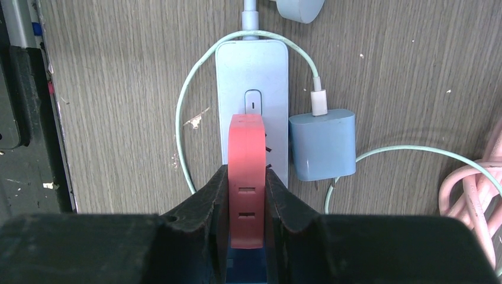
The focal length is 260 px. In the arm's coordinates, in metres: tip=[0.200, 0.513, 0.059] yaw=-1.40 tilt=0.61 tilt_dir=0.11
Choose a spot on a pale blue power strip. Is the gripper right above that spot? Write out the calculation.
Pale blue power strip: at (251, 65)
Going straight down, the gripper lands at: (247, 171)
Error right in the image ~ 0.003 m
Error up in the image ~ 0.059 m
Image right, in the arm's axes = (cos(yaw), sin(yaw)) = (cos(-1.40), sin(-1.40)) = (0.170, -0.985)
Image up, in the arm's axes = (-sin(yaw), cos(yaw)) = (0.985, 0.170)
Move = error right * image right + error up * image up = 0.003 * (0.170, -0.985) + 0.059 * (0.985, 0.170) = (0.059, 0.007) m
Target = tip + move = (0.200, 0.513) + (0.059, 0.007) = (0.259, 0.520) m
Length of the move = sqrt(0.059**2 + 0.007**2) = 0.059 m
Lined up (within 0.02 m)? 0.059 >= 0.02, so no
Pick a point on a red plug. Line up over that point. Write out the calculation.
Red plug: at (246, 154)
Going straight down, the gripper lands at: (247, 171)
Error right in the image ~ -0.001 m
Error up in the image ~ 0.019 m
Image right, in the arm's axes = (cos(yaw), sin(yaw)) = (cos(-1.40), sin(-1.40)) = (0.170, -0.985)
Image up, in the arm's axes = (-sin(yaw), cos(yaw)) = (0.985, 0.170)
Move = error right * image right + error up * image up = -0.001 * (0.170, -0.985) + 0.019 * (0.985, 0.170) = (0.019, 0.004) m
Target = tip + move = (0.200, 0.513) + (0.019, 0.004) = (0.219, 0.517) m
Length of the move = sqrt(0.019**2 + 0.004**2) = 0.019 m
Lined up already (within 0.02 m)? 0.019 < 0.02, so yes
